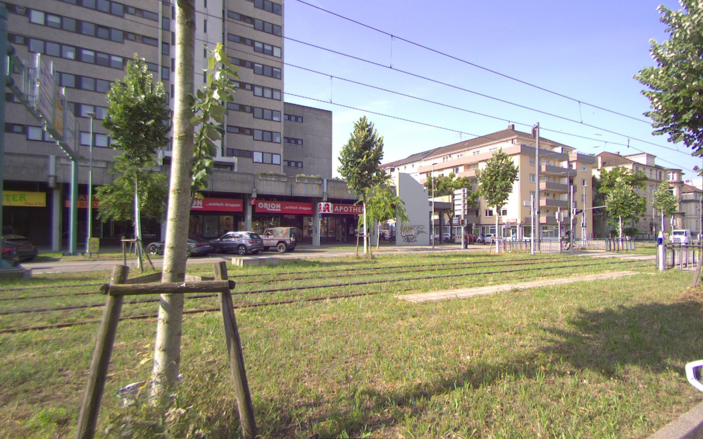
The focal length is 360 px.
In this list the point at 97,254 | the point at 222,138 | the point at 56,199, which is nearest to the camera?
the point at 97,254

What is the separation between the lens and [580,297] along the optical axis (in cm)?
718

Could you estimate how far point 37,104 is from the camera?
40.0 feet

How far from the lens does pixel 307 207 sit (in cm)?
3736

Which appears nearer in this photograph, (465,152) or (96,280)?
(96,280)

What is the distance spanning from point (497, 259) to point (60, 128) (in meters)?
21.0

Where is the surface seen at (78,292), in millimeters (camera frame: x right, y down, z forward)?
(-5850, 1439, 7644)

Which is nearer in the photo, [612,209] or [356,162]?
[356,162]

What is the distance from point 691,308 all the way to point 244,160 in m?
44.8

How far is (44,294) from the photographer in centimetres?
740

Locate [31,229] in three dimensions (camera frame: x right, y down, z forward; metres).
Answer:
(-27.18, 0.63, 30.36)

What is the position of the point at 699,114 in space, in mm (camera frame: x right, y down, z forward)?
(6733, -2025, 7037)

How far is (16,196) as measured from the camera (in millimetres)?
25781

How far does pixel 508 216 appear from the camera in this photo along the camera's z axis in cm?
6002

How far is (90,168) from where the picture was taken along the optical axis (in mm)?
26719

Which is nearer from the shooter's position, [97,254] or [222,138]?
[97,254]

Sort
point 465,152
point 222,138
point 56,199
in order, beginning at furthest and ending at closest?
point 465,152, point 222,138, point 56,199

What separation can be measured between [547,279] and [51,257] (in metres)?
26.0

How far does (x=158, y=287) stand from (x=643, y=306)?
9846 millimetres

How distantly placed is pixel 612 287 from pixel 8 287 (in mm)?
13877

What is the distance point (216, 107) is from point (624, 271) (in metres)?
13.3

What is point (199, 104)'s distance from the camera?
2.31 meters

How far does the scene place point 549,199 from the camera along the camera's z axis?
60729 mm
